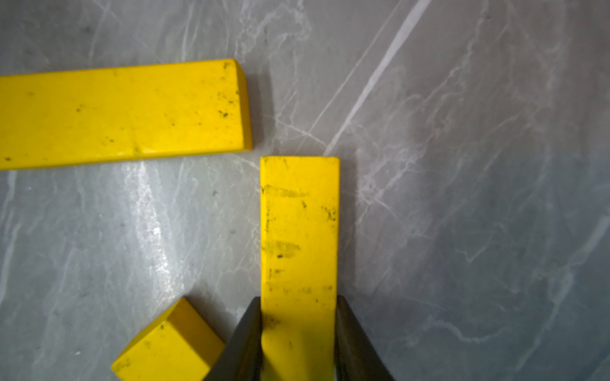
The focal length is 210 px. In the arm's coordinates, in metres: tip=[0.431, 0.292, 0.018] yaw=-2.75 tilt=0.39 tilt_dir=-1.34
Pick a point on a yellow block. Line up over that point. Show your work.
Yellow block: pixel (96, 115)
Going straight down, the gripper lands at: (299, 308)
Error right in the picture ≈ -0.072 m
Error up in the picture ≈ 0.074 m
Picture right, in the arm's axes = (cos(yaw), sin(yaw)) = (cos(-2.75), sin(-2.75)) = (-0.924, -0.382)
Picture up, in the arm's axes = (-sin(yaw), cos(yaw)) = (0.382, -0.924)
Move = error right · picture right + error up · picture up = -0.072 · (-0.924, -0.382) + 0.074 · (0.382, -0.924) = (0.095, -0.041) m
Goal = tip + move = (0.431, 0.292) + (0.095, -0.041) = (0.526, 0.251) m
Distance to move = √(0.095² + (-0.041)²) = 0.103 m
Lined up before moving (within 0.02 m)? 0.103 ≥ 0.02, so no
